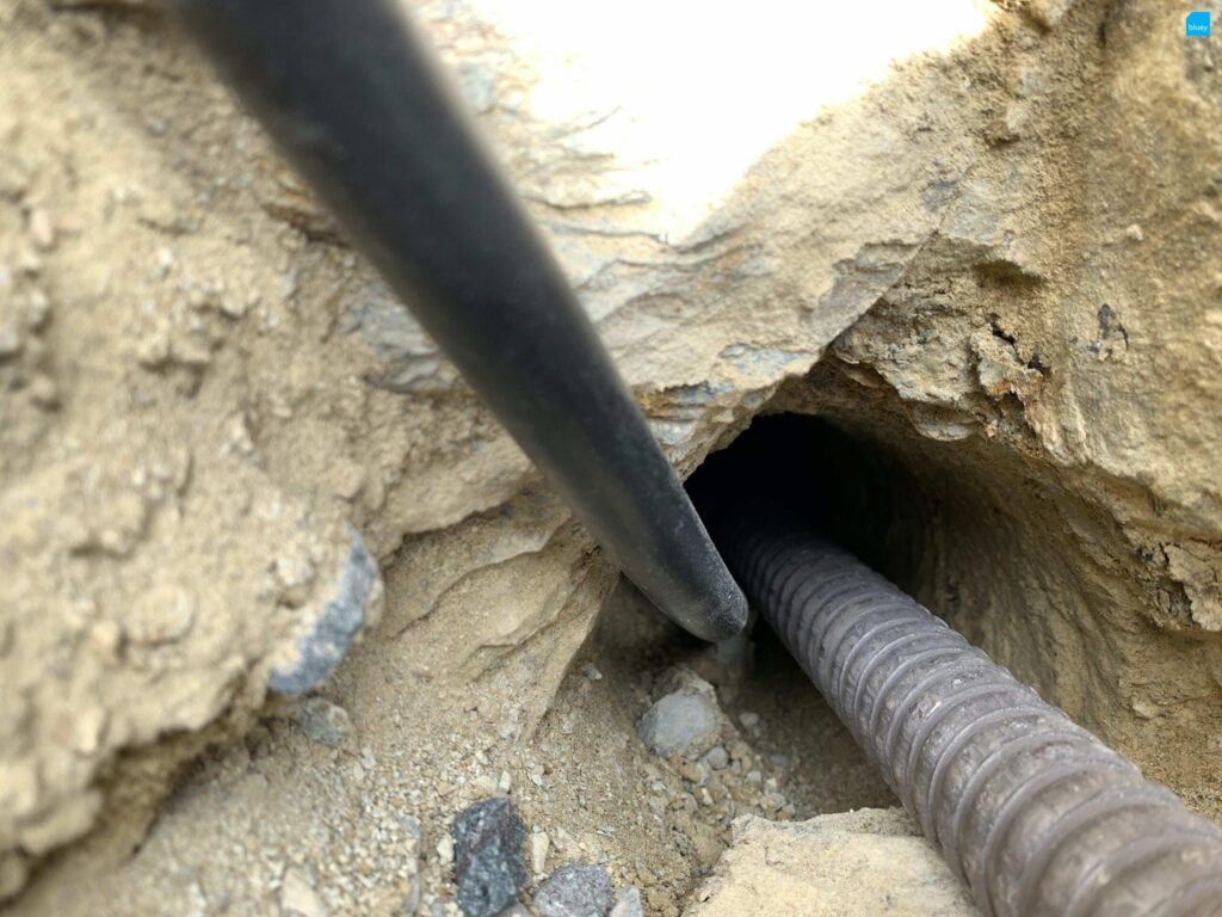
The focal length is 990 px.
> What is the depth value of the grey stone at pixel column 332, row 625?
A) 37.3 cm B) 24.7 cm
B
